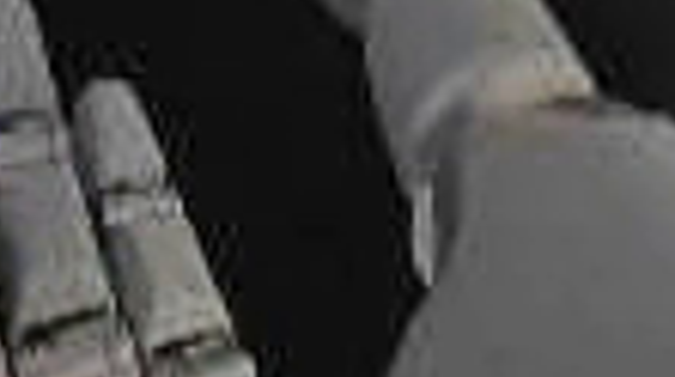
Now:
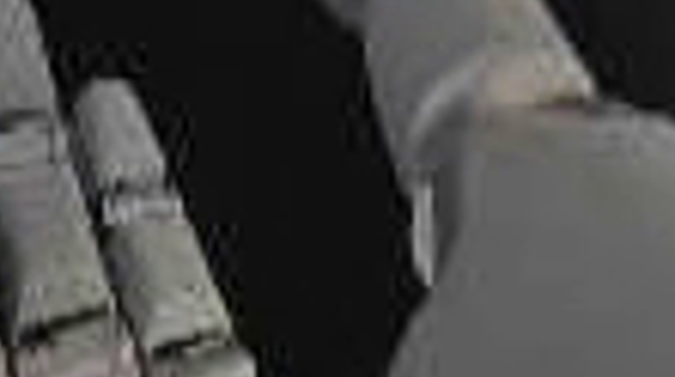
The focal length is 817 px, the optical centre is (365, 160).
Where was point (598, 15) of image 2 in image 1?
[595, 14]
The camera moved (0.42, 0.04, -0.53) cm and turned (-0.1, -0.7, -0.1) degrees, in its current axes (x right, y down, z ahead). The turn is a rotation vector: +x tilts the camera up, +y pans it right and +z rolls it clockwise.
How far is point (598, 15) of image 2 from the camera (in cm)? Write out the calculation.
In image 1: (595, 14)
Lens distortion: too large to triangulate
Depth ≈ 87.1 cm
